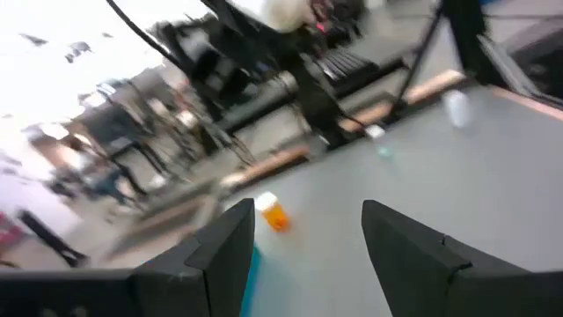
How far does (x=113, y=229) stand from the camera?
13.494ft

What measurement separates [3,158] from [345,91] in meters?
5.194

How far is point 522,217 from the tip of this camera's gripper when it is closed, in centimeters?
36.0

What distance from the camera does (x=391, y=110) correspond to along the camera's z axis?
2.186ft

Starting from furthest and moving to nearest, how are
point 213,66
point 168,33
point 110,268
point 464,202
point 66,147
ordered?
point 66,147 > point 110,268 > point 168,33 > point 464,202 > point 213,66

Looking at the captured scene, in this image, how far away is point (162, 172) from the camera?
4478mm

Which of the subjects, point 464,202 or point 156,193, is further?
point 156,193

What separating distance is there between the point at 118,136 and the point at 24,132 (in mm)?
1293

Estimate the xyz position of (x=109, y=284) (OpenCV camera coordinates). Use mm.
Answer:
(-22, 15, 35)

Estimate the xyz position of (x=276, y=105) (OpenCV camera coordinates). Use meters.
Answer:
(-0.026, -0.199, 1.016)

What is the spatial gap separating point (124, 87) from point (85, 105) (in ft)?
1.794

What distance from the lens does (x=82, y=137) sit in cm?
387.8

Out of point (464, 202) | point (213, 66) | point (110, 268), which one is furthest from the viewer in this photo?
point (110, 268)

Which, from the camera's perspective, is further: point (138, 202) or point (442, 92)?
point (138, 202)

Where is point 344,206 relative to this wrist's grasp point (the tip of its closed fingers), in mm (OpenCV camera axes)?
(102, 65, 419)

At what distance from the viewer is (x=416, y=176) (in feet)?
1.617

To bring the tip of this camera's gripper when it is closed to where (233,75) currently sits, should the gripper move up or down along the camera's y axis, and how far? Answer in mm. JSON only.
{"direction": "up", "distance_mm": 108}

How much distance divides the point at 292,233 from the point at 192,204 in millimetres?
3082

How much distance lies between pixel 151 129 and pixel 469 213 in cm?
440.8

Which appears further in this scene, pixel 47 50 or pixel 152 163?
pixel 152 163

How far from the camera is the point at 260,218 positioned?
646 mm

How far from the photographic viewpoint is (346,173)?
61.8cm

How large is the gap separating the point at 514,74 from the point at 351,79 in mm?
485

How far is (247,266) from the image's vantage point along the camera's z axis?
3.66 inches

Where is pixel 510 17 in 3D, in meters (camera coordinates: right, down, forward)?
(2.465, -1.563, 3.066)

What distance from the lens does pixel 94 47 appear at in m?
3.540

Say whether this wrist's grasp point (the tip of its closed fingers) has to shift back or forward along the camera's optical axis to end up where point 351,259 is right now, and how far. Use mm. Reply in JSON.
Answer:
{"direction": "forward", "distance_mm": 309}
